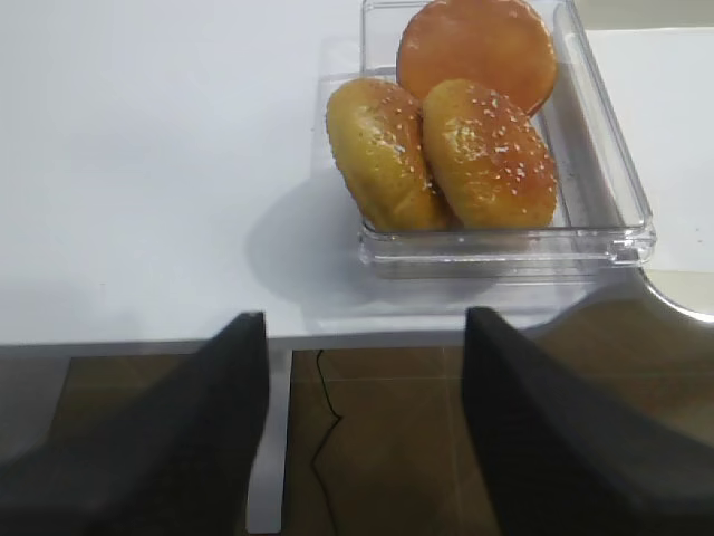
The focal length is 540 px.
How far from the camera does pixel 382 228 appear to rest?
250mm

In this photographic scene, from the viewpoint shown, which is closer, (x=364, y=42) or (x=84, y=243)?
(x=84, y=243)

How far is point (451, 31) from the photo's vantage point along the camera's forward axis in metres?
0.341

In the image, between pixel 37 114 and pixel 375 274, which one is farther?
pixel 37 114

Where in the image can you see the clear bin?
(601,222)

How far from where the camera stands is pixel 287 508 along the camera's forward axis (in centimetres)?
93.0

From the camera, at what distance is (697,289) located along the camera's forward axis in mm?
276

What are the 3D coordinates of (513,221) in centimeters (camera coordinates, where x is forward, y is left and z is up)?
(24.5, -7.0, 0.9)

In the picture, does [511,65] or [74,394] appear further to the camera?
[74,394]

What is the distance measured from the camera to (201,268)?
0.974 ft

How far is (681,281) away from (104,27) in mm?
452

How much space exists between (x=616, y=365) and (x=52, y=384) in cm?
108.9

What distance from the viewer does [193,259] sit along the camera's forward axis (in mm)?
301

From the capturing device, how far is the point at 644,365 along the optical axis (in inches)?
42.27

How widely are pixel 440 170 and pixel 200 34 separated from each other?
286 mm

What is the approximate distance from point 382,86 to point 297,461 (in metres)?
0.870

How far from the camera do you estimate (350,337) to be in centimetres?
27.3

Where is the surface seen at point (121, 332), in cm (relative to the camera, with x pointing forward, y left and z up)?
(27.6, 11.9, -4.5)
